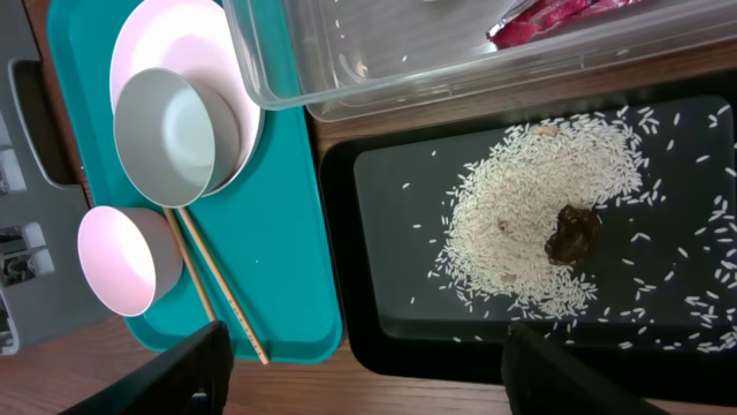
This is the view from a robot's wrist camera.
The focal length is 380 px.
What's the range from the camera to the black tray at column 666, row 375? I'd estimate 24.7 cm.
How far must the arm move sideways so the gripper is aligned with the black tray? My estimate is 20.0 cm to the right.
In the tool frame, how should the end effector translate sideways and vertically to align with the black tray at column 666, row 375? It's 20.0 cm to the right and 13.4 cm down in the gripper's frame.
